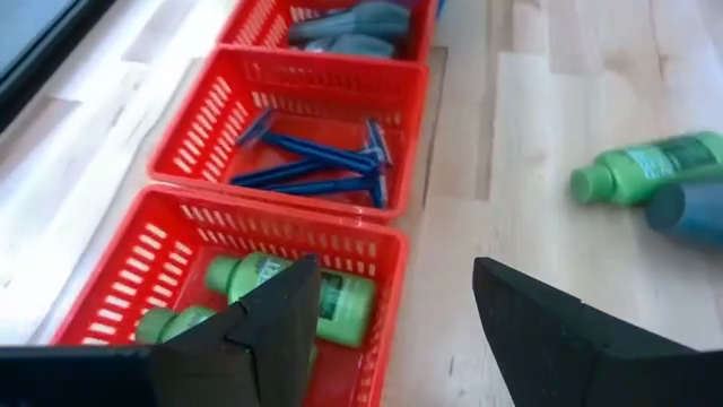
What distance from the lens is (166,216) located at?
0.708 feet

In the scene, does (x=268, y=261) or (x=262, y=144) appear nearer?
(x=268, y=261)

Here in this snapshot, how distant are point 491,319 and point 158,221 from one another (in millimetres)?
194

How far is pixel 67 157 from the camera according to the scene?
29.4 cm

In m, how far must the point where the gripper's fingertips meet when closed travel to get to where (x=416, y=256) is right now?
0.134

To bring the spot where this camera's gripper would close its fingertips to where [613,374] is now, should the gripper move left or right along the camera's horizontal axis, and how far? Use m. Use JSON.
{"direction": "right", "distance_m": 0.028}

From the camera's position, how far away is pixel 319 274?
10.5cm

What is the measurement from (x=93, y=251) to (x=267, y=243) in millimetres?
137

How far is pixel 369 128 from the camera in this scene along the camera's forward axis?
0.864 feet

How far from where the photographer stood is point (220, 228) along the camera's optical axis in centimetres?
22.3

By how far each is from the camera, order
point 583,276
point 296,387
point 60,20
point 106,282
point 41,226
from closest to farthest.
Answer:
1. point 296,387
2. point 106,282
3. point 583,276
4. point 41,226
5. point 60,20

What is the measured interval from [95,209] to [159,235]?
0.100 m

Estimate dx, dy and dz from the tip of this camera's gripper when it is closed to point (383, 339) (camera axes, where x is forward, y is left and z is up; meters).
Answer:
(0.051, 0.002, -0.039)

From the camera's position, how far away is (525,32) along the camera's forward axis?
0.315m

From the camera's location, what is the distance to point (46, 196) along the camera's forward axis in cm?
27.9

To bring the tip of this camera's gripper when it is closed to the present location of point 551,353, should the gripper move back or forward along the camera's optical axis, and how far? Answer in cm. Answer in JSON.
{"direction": "back", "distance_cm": 4.0}

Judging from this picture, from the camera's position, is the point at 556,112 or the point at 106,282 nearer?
the point at 106,282

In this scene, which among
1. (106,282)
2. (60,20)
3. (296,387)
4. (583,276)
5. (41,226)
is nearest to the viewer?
(296,387)

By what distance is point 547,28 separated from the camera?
1.034 feet

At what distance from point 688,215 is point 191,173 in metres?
0.300

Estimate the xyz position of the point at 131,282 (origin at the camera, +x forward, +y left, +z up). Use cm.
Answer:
(19.9, 12.8, -4.1)

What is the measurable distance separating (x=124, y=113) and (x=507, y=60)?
1.074ft

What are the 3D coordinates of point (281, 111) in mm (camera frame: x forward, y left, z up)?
(289, 65, 76)

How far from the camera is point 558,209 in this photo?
0.246m

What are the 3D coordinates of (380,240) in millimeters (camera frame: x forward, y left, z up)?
(188, -8, -17)

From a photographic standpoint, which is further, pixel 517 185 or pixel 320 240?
pixel 517 185

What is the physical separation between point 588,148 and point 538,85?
0.065 m
